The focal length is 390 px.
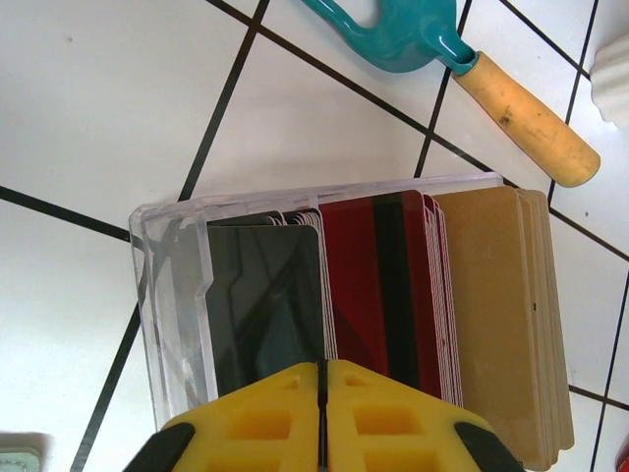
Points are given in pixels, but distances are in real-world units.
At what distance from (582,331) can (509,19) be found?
0.663 ft

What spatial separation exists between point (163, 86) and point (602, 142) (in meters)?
0.283

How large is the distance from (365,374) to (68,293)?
0.109 metres

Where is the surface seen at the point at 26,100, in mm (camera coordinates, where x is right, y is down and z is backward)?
(-96, -47, -129)

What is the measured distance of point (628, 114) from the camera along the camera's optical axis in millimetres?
256

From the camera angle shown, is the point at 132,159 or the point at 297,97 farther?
the point at 297,97

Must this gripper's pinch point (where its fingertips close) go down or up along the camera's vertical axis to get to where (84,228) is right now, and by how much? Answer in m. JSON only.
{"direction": "up", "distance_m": 0.038}

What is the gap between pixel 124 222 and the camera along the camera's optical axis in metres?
0.140

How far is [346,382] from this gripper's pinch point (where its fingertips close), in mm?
17

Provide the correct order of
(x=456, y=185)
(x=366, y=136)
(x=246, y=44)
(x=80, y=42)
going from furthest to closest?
(x=456, y=185), (x=366, y=136), (x=246, y=44), (x=80, y=42)

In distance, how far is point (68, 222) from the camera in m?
0.133

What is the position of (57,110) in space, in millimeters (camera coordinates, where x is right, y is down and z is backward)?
(-88, -45, -132)

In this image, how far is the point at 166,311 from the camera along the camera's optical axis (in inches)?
5.74

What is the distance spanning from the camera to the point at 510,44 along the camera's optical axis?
8.95 inches

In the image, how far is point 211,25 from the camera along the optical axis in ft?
0.507

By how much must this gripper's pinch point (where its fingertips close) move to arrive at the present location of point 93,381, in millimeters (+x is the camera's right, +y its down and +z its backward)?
(-80, 15, -43)

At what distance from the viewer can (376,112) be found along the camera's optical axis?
18.7 cm

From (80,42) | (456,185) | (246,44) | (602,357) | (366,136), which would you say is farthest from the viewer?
(602,357)

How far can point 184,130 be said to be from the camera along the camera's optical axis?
15.0cm

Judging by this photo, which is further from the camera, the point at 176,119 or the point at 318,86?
the point at 318,86

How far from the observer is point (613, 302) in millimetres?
268

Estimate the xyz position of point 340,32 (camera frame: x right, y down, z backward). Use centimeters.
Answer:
(1.2, -9.4, -17.5)

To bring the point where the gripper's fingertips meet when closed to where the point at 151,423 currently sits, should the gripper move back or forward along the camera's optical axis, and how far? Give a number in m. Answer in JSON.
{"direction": "forward", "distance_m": 0.050}

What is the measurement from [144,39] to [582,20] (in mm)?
276

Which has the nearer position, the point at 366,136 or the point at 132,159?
the point at 132,159

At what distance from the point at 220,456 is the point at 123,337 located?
0.101 metres

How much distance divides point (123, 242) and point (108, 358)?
0.042 meters
